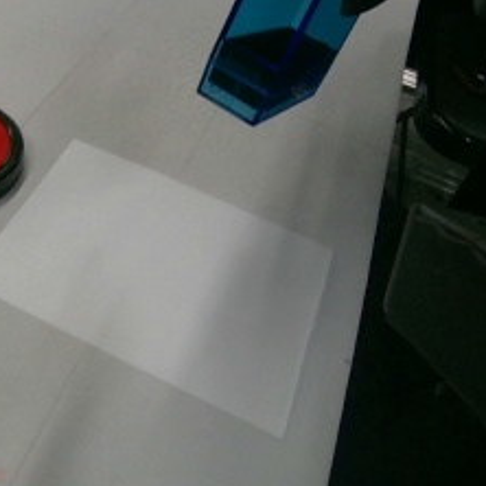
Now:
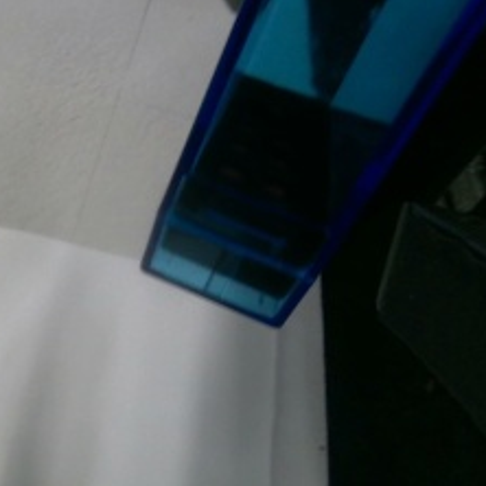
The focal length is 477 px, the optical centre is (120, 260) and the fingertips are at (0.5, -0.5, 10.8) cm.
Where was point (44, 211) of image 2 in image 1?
[161, 155]
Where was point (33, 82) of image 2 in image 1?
[165, 65]
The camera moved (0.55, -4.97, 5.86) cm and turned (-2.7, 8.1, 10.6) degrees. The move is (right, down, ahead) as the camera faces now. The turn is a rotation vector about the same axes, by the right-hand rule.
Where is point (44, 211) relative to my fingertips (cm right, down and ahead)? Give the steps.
Same point in image 1: (161, 155)
Lens distortion: small
Without the rotation = (161, 155) rotated by (2.7, -8.1, -10.6) degrees = (72, 132)
Parallax in y = 132 - 211 = -79 px
Pixels from centre = 132 - 260 = -128 px
Depth = (focal length * move down - pixels from centre * move ahead) / parallax = (477 * (-4.97) - (-128) * 5.86) / (-79) = (-2370.69 - (-750.08)) / (-79) = -1620.61 / (-79) = 20.5 cm
Right of the camera = (x - centre x) * depth / focal length = (44 - 120) * 20.5 / 477 = -3.3 cm
Down from the camera = (y - centre y) * depth / focal length = (211 - 260) * 20.5 / 477 = -2.1 cm
Offset = (right, down, depth) - fingertips = (-3.3, -2.1, 20.5) - (0.5, -0.5, 10.8) = (-3.8, -1.6, 9.7) cm
Would closing now pinch that exact spot? no
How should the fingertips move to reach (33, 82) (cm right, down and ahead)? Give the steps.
Same point in image 1: (165, 65)
Lens distortion: small
Without the rotation = (165, 65) rotated by (2.7, -8.1, -10.6) degrees = (58, 39)
Parallax in y = 39 - 82 = -43 px
Pixels from centre = 39 - 260 = -221 px
Depth = (focal length * move down - pixels from centre * move ahead) / parallax = (477 * (-4.97) - (-221) * 5.86) / (-43) = (-2370.69 - (-1295.06)) / (-43) = -1075.63 / (-43) = 25.0 cm
Right of the camera = (x - centre x) * depth / focal length = (33 - 120) * 25.0 / 477 = -4.6 cm
Down from the camera = (y - centre y) * depth / focal length = (82 - 260) * 25.0 / 477 = -9.3 cm
Offset = (right, down, depth) - fingertips = (-4.6, -9.3, 25.0) - (0.5, -0.5, 10.8) = (-5.1, -8.8, 14.2) cm
Would closing now pinch that exact spot? no
